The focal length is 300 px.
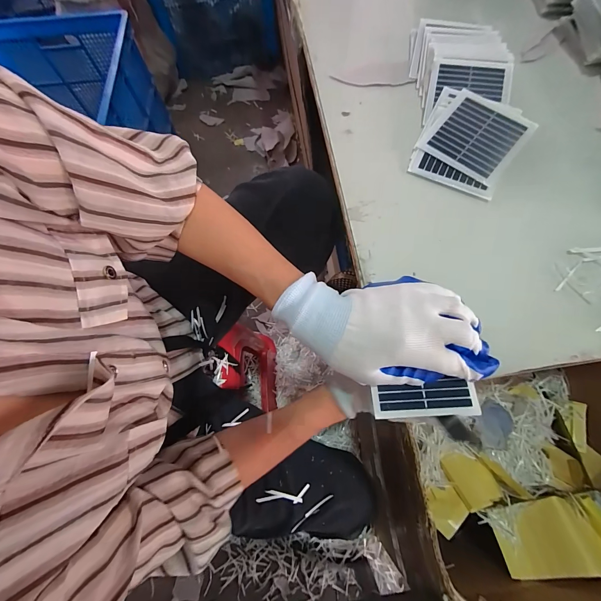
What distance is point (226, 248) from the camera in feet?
0.910

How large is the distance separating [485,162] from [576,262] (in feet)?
0.457

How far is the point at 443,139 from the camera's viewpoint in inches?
13.74

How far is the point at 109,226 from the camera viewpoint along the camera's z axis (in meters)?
0.234

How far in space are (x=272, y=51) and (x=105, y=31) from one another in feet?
2.447

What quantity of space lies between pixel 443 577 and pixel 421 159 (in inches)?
20.79

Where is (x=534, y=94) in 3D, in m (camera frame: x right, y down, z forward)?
(0.307, -0.271, 0.394)

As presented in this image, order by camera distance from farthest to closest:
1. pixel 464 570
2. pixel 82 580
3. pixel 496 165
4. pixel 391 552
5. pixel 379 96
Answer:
pixel 391 552 → pixel 464 570 → pixel 379 96 → pixel 496 165 → pixel 82 580

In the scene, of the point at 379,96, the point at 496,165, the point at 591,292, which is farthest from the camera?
the point at 379,96

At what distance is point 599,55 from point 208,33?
1.662m

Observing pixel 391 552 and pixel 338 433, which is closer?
pixel 391 552

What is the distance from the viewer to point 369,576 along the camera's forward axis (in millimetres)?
730

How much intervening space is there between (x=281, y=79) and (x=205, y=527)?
5.886 feet

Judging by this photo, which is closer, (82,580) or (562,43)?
(82,580)

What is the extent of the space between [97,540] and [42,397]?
4.42 inches

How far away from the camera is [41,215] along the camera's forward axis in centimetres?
19.8

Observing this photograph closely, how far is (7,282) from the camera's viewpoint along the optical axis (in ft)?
0.584

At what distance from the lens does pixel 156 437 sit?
262mm

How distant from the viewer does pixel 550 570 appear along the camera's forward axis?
1.772ft

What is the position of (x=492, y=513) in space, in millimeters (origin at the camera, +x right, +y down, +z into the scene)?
(405, 447, 630)

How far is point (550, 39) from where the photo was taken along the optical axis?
422 mm

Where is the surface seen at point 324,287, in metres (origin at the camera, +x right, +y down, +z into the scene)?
(0.022, -0.012, 0.278)

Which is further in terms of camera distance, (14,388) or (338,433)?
(338,433)
